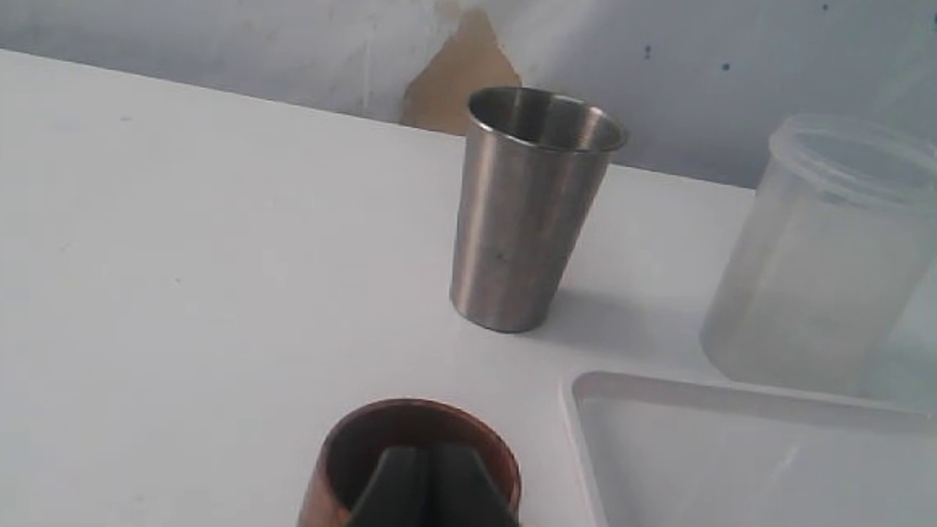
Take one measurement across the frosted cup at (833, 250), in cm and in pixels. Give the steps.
Physical size ≈ 16.0 cm
Edges: (785, 385), (877, 127)
Apparent size = √((877 − 785)² + (385 − 127)²) = 274 px
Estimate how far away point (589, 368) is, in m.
0.429
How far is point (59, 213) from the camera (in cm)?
51.2
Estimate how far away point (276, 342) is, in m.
0.432
